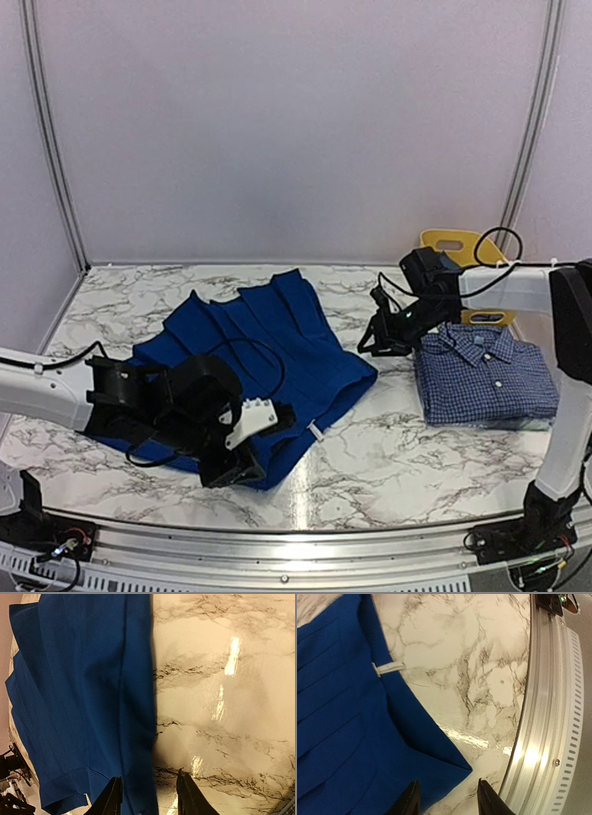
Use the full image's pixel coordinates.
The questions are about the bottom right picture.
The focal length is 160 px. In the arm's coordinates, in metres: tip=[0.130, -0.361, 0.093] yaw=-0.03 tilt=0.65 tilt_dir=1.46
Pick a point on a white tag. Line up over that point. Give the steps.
White tag: pixel (386, 668)
Going straight down, the gripper lands at: (445, 768)
Gap right in the image ≈ -0.074 m
Gap up in the image ≈ 0.125 m
Image right, in the arm's axes = (cos(yaw), sin(yaw)) = (cos(-0.03), sin(-0.03)) = (1.000, -0.030)
Image up, in the arm's axes = (-sin(yaw), cos(yaw)) = (0.030, 1.000)
Move = gap right * image right + gap up * image up = -0.074 * (1.000, -0.030) + 0.125 * (0.030, 1.000) = (-0.070, 0.127) m
Target = tip + move = (0.130, -0.361) + (-0.070, 0.127) = (0.060, -0.234) m
Length of the move = sqrt((-0.070)^2 + 0.127^2) = 0.145 m
Already lined up (within 0.02 m)? 0.145 >= 0.02, so no
